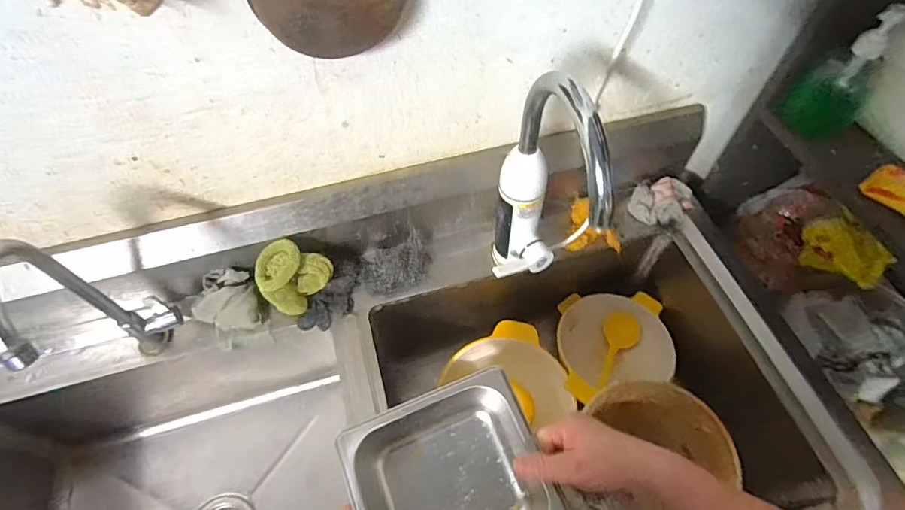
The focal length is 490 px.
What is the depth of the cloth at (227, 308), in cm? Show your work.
Edge pixels: (231, 267), (231, 350)
Actual size ≈ 12.0 cm
Apparent size = 350 - 267 = 83 px
Distance from the camera = focal length · actual size / apparent size = 490 · 12.0 / 83 = 70.8 cm
